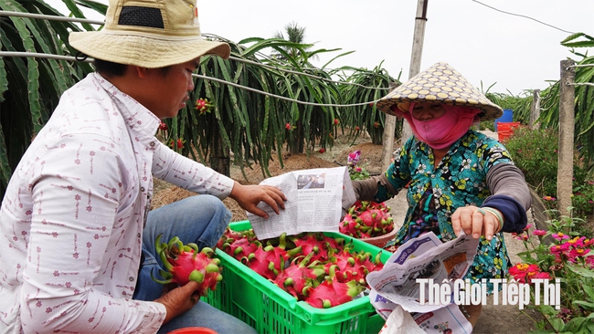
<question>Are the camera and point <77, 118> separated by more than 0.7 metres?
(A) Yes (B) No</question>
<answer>(A) Yes</answer>
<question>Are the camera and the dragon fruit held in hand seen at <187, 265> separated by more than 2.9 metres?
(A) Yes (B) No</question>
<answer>(B) No</answer>
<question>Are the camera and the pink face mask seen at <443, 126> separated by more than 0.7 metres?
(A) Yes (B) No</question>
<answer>(A) Yes</answer>
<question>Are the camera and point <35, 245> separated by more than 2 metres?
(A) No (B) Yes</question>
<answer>(A) No</answer>
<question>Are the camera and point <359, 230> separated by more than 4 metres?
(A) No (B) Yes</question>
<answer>(A) No</answer>
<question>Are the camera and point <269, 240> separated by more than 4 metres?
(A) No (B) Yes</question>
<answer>(A) No</answer>
